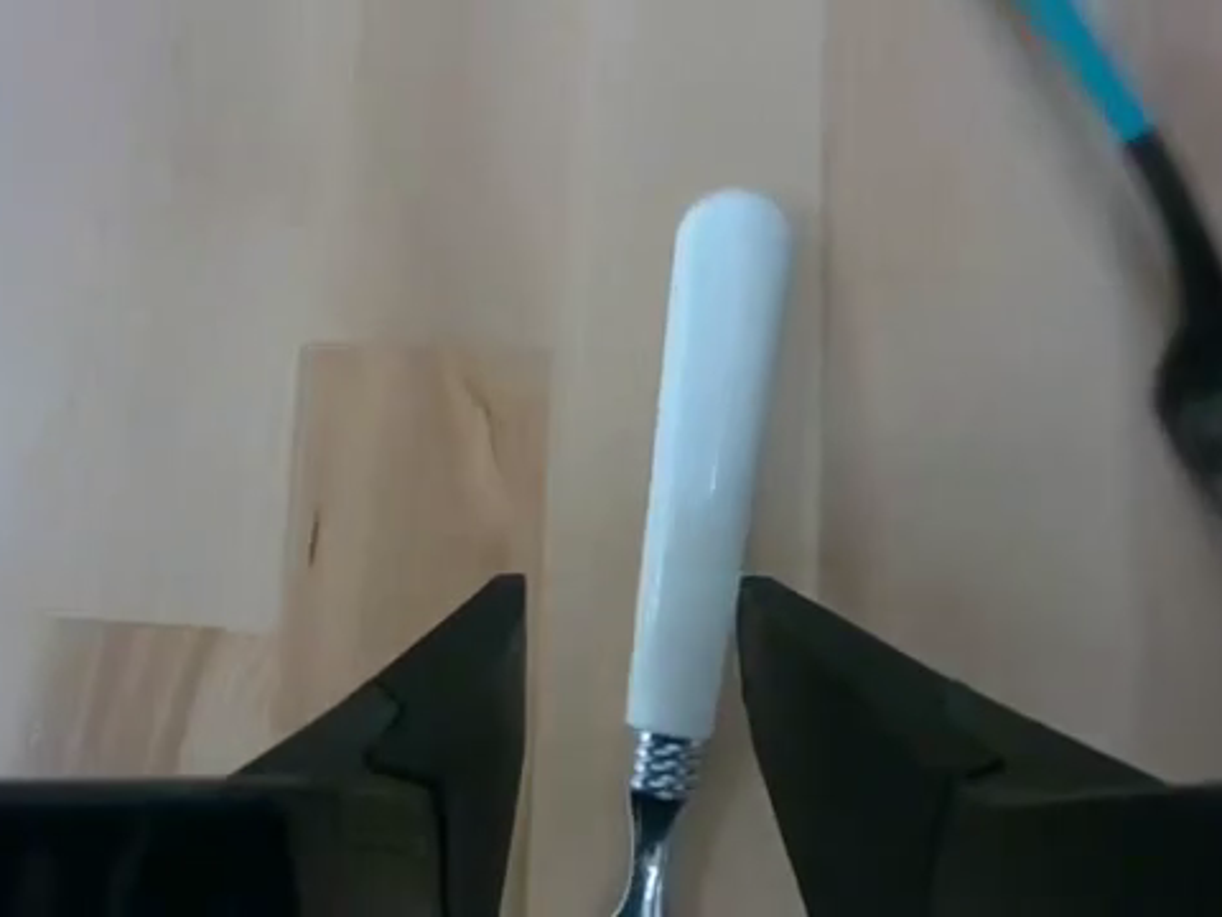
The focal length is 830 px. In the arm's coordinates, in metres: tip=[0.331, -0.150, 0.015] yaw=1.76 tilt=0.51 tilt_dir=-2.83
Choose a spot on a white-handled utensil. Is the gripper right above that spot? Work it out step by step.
White-handled utensil: pixel (706, 459)
Going straight down, the gripper lands at: (634, 607)
Offset right in the picture ≈ 0.011 m
Offset up in the picture ≈ 0.022 m
Picture right, in the arm's axes = (cos(yaw), sin(yaw)) = (cos(1.76), sin(1.76)) = (-0.188, 0.982)
Picture up, in the arm's axes = (-sin(yaw), cos(yaw)) = (-0.982, -0.188)
Move = offset right × picture right + offset up × picture up = 0.011 × (-0.188, 0.982) + 0.022 × (-0.982, -0.188) = (-0.024, 0.007) m
Goal = tip + move = (0.331, -0.150) + (-0.024, 0.007) = (0.307, -0.143) m
Distance to move = √((-0.024)² + 0.007²) = 0.025 m
Lined up (within 0.02 m)? 0.025 ≥ 0.02, so no
